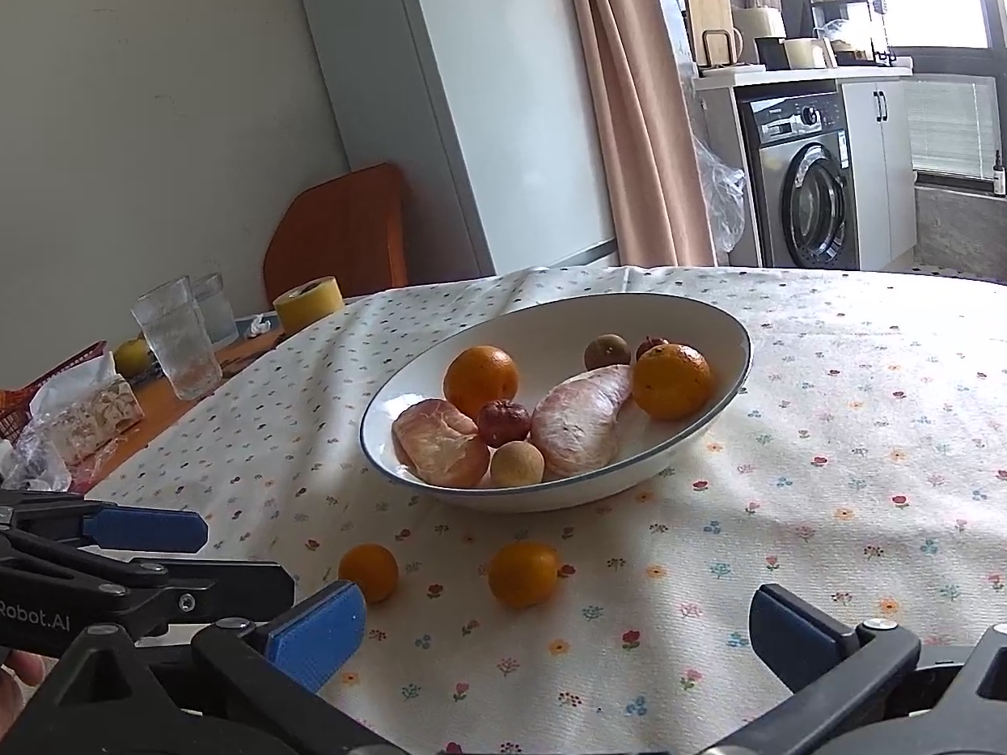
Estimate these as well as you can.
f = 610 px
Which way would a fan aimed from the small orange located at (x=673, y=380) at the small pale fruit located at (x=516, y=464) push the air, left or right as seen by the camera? Left.
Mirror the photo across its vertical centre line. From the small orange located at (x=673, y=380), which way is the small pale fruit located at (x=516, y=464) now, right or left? Right.
